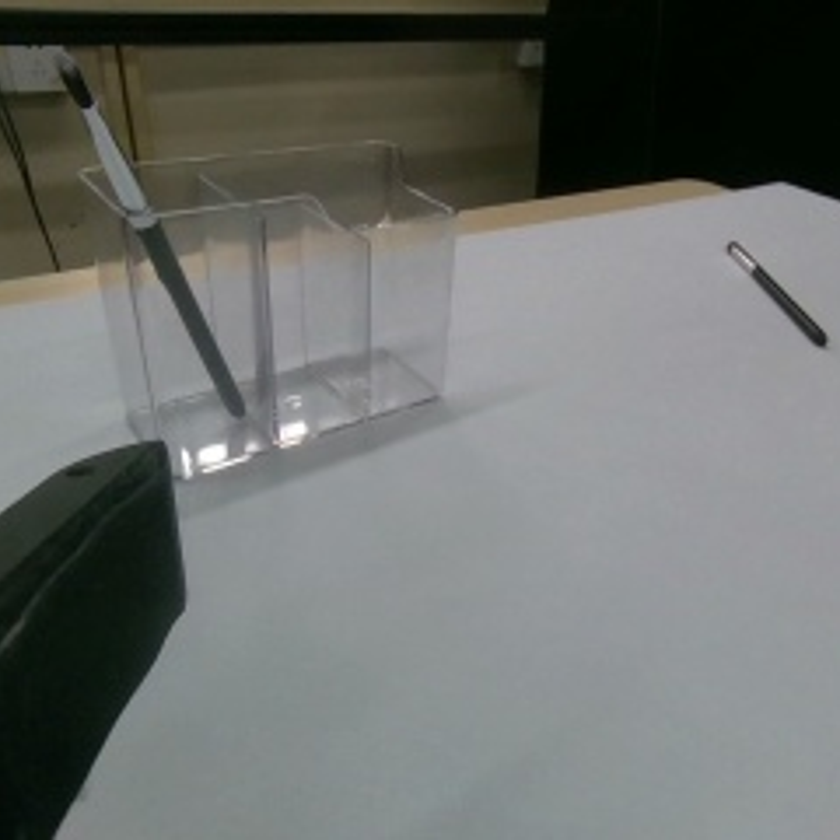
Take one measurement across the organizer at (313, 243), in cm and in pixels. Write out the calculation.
Physical span ≈ 11.6 cm
Opposite edges: (260, 152), (306, 438)
Span in the image = √((306 - 260)² + (438 - 152)²) = 290 px
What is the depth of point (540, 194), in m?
1.547
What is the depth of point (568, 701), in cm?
21.3
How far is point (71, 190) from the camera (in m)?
1.348
